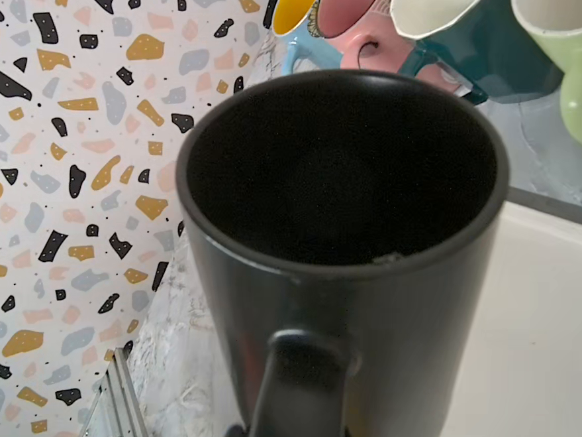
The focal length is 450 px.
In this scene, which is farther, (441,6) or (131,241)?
(131,241)

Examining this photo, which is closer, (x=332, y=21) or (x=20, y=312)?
(x=332, y=21)

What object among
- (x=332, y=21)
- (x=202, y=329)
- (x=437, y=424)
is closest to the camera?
(x=437, y=424)

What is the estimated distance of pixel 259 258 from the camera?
85 millimetres

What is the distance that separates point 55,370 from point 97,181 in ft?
1.050

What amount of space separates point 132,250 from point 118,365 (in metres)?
0.185

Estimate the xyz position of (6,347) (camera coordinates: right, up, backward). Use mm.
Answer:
(-470, -198, -744)

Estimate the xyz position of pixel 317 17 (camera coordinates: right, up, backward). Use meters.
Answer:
(0.022, 0.159, -0.368)

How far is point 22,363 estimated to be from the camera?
0.762 m

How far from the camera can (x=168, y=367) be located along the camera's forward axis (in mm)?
642

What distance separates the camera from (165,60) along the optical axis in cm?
74.7

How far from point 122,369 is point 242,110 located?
0.750 meters

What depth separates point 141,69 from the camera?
28.87 inches

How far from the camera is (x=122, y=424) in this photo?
2.267 feet

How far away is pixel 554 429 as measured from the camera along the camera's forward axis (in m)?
0.251

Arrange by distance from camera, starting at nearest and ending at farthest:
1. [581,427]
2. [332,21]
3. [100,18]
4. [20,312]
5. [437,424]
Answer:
[437,424]
[581,427]
[332,21]
[100,18]
[20,312]

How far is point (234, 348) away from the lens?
10.4cm

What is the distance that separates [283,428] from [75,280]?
789 mm

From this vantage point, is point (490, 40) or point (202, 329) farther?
point (202, 329)

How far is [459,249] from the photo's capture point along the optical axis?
0.281ft

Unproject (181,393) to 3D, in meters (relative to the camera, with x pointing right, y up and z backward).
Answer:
(-0.143, -0.211, -0.593)

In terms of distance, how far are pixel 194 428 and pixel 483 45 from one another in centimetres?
48.5

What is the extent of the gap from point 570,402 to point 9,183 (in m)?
0.750
